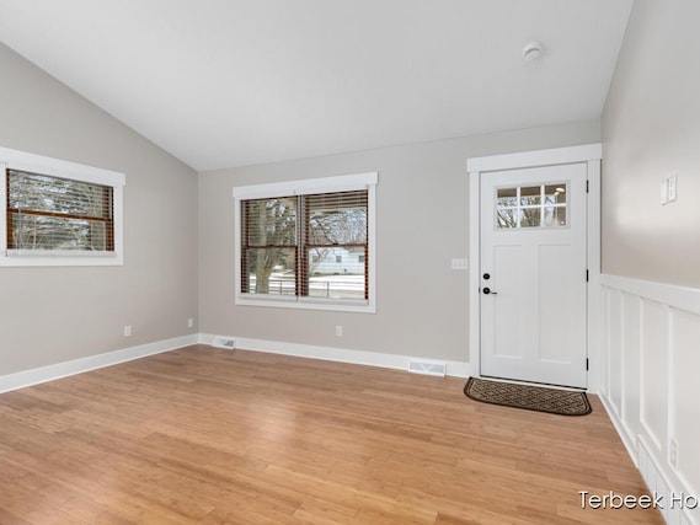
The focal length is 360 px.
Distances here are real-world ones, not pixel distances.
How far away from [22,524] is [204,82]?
135 inches

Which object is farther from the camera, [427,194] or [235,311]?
[235,311]

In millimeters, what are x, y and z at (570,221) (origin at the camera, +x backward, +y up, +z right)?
(-3225, 376, 2042)

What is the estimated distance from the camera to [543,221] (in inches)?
132

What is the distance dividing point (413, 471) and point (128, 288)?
399 cm

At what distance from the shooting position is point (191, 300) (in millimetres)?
5207

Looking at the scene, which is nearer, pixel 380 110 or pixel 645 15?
pixel 645 15

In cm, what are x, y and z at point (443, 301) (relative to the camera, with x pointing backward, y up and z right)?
(-373, -42, 99)

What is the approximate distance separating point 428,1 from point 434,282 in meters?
2.44

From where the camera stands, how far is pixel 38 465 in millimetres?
2181

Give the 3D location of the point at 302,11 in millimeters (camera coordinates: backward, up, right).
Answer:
(-2571, 1794, -338)

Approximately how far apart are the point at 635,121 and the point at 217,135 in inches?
160

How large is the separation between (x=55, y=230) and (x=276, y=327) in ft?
8.39

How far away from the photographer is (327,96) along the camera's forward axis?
3398 millimetres

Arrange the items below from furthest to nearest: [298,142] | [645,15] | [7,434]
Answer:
[298,142] > [7,434] > [645,15]

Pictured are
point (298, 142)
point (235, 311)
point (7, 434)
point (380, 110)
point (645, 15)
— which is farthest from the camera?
point (235, 311)

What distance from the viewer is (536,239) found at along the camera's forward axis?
3.34m

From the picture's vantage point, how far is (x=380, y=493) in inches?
72.2

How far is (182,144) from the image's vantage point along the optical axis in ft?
15.2

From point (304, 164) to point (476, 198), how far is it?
7.08 ft

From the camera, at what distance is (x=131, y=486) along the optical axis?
1.96m

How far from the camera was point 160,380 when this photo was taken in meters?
3.68

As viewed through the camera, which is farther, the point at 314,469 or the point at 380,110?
the point at 380,110
